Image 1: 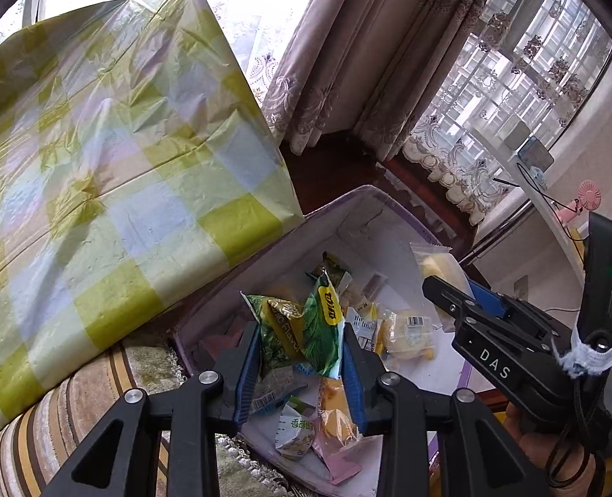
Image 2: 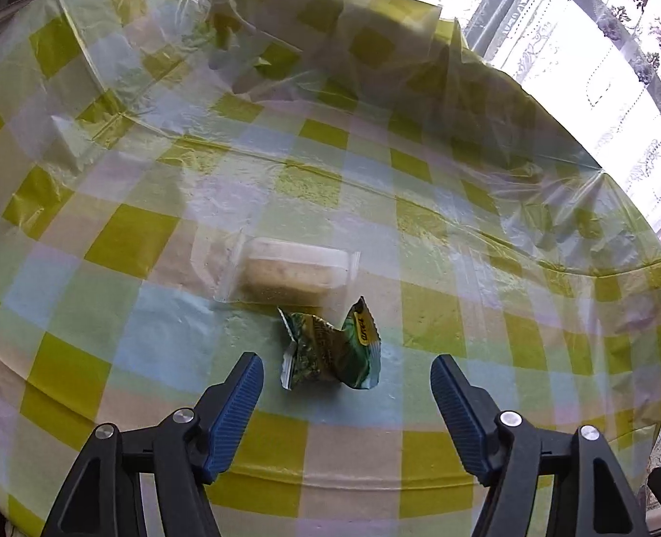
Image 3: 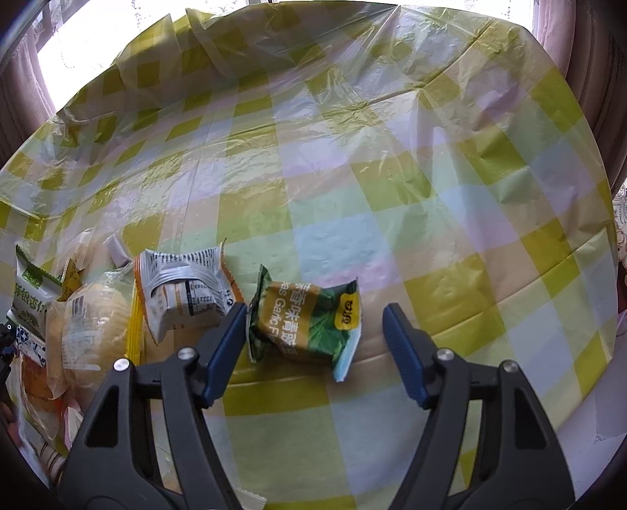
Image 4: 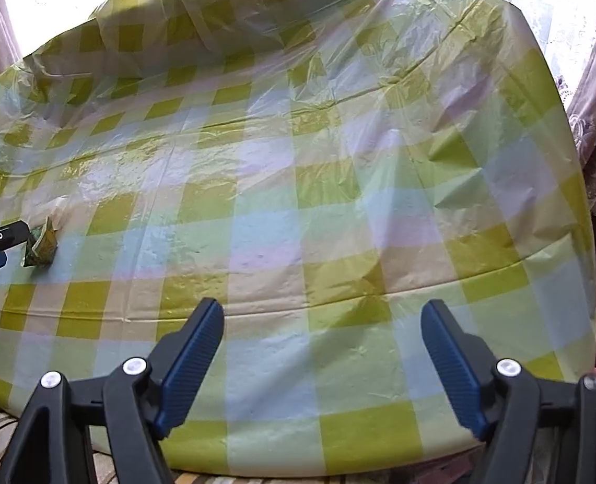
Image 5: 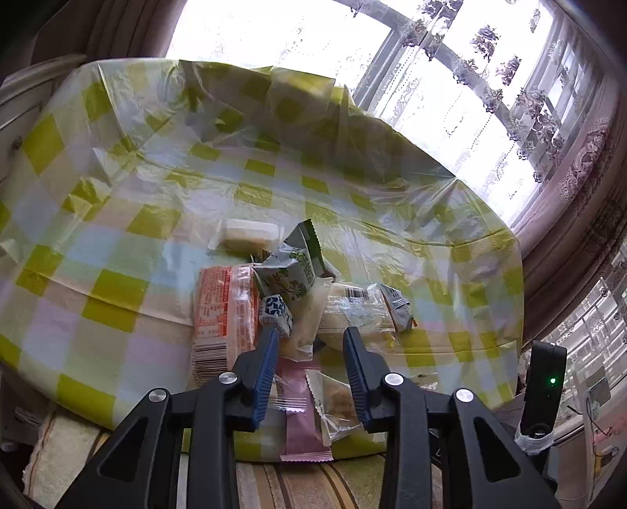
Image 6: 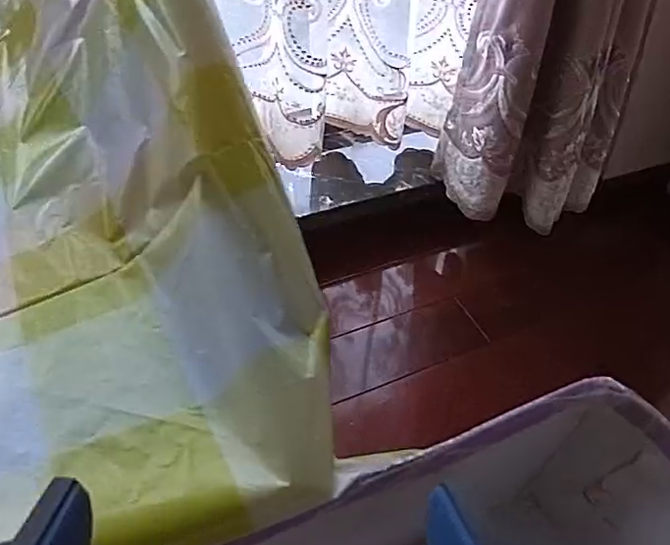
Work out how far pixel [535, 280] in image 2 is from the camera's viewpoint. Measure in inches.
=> 11.6
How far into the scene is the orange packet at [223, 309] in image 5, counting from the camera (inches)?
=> 6.1
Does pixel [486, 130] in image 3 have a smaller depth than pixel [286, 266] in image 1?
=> yes
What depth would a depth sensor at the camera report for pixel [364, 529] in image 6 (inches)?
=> 9.8
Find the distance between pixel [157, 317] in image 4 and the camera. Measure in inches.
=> 8.8
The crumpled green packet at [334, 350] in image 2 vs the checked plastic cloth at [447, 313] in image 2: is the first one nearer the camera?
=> yes
